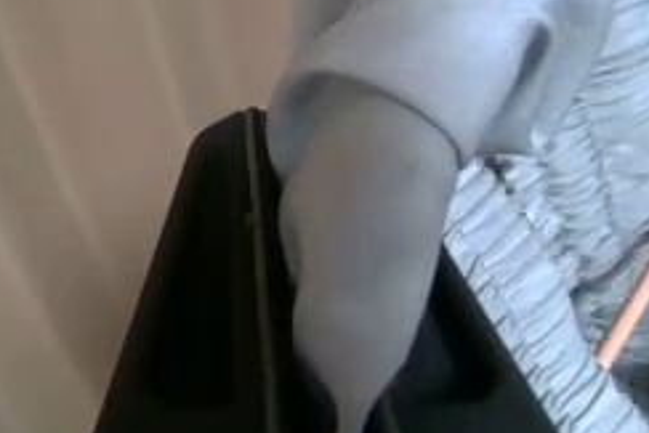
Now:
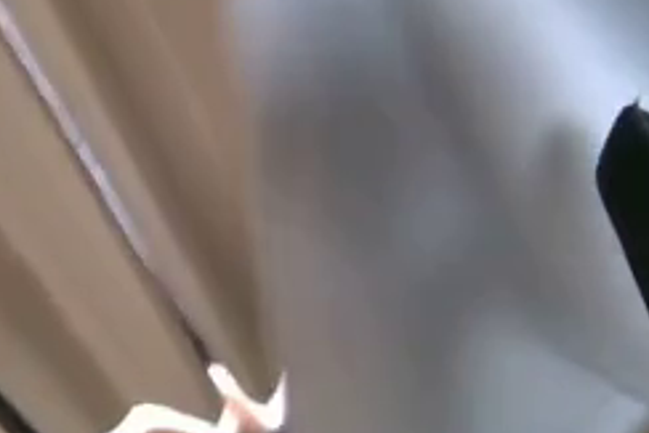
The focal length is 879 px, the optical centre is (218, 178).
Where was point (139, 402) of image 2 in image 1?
out of view
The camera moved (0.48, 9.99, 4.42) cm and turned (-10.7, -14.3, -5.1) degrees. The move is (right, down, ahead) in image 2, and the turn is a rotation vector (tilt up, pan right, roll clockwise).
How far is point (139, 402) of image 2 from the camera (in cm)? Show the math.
In image 1: out of view, so can't triangulate
Estimated depth ~ 124.6 cm
